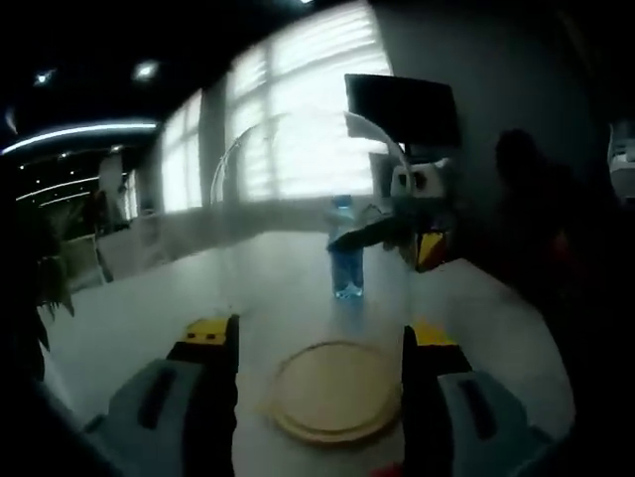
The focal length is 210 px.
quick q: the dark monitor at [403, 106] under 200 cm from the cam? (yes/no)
Yes.
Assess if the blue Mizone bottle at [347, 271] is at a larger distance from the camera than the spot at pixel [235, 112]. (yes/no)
No.
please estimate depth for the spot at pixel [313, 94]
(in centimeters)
About 144.1 cm.
